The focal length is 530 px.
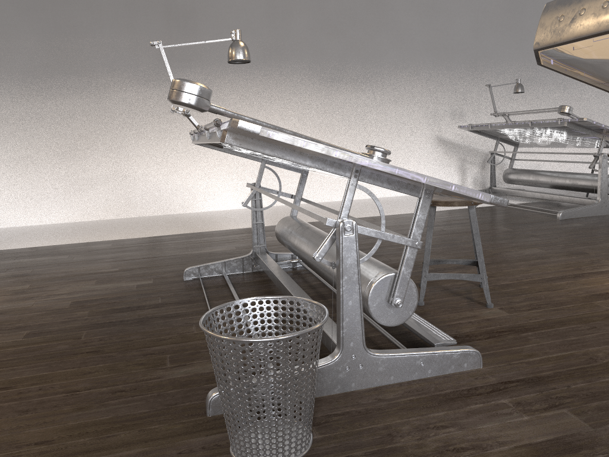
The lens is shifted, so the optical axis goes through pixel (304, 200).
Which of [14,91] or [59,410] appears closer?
[59,410]

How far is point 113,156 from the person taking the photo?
6.24 metres

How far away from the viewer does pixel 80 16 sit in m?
6.00

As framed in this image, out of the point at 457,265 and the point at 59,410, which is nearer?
the point at 59,410

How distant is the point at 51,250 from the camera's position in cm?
447

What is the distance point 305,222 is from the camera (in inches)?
121

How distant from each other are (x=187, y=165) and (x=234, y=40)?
4130 millimetres

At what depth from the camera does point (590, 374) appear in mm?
1808

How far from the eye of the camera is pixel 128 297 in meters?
2.99

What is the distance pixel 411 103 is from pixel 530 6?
7.57ft

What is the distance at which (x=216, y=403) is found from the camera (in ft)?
5.41

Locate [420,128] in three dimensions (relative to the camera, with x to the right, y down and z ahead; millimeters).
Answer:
(1592, -992, 7249)

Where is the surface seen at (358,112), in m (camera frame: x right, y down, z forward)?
(0.71, -1.18, 6.99)

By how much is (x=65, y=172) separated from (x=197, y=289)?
382cm

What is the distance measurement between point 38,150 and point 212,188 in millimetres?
2022

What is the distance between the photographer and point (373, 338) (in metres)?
2.21

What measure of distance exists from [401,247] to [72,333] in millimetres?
2385

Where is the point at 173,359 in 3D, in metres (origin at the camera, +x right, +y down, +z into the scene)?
(-0.52, 0.63, 2.09)

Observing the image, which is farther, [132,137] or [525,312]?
[132,137]

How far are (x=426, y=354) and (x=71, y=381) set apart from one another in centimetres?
130

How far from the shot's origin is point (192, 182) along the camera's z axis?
6.51 m

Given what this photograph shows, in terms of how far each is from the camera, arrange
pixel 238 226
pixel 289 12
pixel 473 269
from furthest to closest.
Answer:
1. pixel 289 12
2. pixel 238 226
3. pixel 473 269

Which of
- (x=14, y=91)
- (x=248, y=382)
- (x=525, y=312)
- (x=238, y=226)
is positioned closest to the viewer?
(x=248, y=382)
